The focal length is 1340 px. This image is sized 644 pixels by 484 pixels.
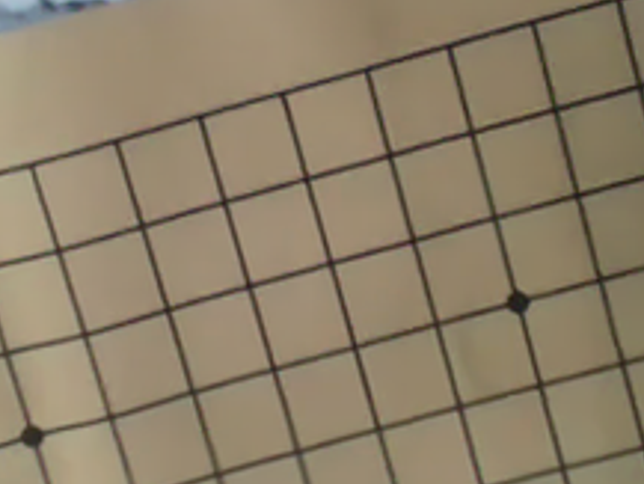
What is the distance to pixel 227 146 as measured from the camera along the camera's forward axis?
0.35m

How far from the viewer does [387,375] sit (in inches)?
14.15

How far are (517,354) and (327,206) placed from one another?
0.212 feet

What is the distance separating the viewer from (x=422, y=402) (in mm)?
361

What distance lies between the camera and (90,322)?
0.36 meters

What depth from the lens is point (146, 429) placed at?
1.184 ft

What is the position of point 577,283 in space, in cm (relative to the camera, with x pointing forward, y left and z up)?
(35.6, -6.8, -1.1)

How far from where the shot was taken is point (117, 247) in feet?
1.16

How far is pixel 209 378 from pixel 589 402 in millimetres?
102

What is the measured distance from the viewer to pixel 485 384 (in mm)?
360

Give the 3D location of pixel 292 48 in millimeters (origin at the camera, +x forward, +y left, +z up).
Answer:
(346, 8, 50)

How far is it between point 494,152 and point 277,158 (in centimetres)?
5.7

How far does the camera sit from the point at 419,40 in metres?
0.35

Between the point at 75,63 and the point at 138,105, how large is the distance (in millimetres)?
19

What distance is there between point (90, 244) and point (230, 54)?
0.06m

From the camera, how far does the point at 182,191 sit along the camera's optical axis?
13.82 inches

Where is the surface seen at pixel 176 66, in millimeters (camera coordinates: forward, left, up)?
(346, 38, 45)

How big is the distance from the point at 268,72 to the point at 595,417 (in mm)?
127
